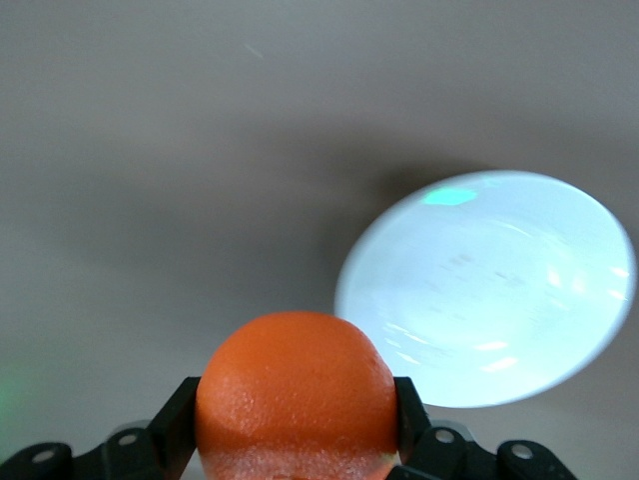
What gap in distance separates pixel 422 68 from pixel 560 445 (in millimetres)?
442

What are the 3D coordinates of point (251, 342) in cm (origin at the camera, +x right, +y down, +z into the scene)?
(-2.4, 3.3, 13.0)

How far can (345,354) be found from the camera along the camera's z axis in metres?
0.133

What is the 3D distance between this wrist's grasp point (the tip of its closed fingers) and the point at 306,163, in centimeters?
17.8

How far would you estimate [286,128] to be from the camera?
0.281 meters

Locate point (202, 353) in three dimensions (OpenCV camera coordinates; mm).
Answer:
(-120, 108, 383)

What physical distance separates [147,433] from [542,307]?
0.321 meters

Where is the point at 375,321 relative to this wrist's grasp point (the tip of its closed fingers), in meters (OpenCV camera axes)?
(0.057, 0.005, 0.176)

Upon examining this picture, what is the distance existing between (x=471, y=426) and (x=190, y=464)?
0.297 metres

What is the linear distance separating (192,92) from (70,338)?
0.276 m

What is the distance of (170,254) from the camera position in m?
0.331

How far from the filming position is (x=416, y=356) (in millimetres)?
362

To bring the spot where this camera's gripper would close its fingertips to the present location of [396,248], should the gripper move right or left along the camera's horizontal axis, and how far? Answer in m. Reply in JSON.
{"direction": "right", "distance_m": 0.069}

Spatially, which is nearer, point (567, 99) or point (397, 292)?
point (567, 99)

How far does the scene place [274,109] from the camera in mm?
275

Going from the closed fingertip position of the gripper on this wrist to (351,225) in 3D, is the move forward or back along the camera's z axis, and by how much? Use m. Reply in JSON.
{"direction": "forward", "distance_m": 0.151}

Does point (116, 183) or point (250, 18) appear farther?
point (116, 183)

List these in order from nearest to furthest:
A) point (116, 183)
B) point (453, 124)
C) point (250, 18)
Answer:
point (250, 18)
point (453, 124)
point (116, 183)

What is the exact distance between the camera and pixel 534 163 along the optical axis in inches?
11.33

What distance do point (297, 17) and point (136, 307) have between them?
0.281 meters

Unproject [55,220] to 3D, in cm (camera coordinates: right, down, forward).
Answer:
(-22.2, -2.0, 31.9)

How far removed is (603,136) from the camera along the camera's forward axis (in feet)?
0.909

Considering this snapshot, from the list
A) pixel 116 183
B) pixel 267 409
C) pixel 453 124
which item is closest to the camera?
pixel 267 409

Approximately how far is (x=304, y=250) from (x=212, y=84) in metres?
0.144

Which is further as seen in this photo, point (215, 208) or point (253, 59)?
point (215, 208)

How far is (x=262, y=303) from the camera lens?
0.353 metres

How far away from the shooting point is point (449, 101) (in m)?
0.270
